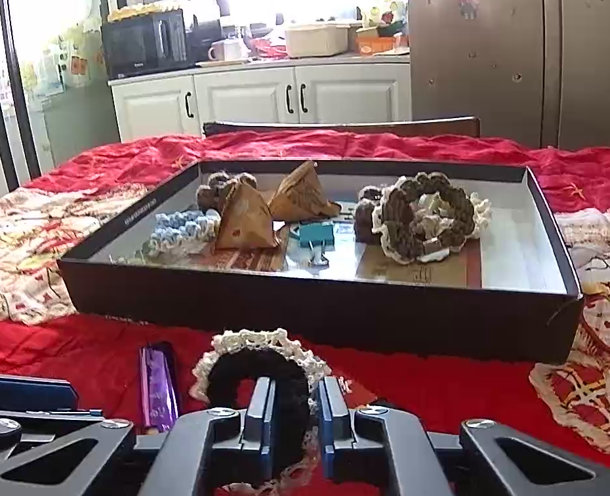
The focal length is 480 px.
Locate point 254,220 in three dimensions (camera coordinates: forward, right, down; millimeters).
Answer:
(352, -37, -20)

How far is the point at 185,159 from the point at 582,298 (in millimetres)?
513

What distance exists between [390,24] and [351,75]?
0.965ft

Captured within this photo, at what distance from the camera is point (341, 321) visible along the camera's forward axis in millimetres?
253

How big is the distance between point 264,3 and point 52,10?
101.5cm

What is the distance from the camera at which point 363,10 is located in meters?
1.90

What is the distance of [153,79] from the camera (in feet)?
6.51

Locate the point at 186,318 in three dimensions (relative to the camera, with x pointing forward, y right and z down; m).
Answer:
(0.285, -0.071, 0.042)

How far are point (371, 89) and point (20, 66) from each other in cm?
142.6

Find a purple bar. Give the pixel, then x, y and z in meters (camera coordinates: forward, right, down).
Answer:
(158, 389), at (0.219, -0.070, 0.067)

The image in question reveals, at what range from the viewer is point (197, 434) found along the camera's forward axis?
0.273 feet

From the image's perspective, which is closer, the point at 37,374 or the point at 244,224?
the point at 37,374

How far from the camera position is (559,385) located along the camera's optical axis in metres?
0.21

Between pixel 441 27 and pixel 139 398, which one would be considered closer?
pixel 139 398

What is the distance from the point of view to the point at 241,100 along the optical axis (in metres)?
1.92

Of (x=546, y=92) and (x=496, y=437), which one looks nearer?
(x=496, y=437)

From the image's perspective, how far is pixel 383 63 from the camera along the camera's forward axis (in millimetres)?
1693

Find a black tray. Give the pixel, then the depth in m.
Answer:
[320, 311], 0.254 m

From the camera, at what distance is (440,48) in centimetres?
128.4
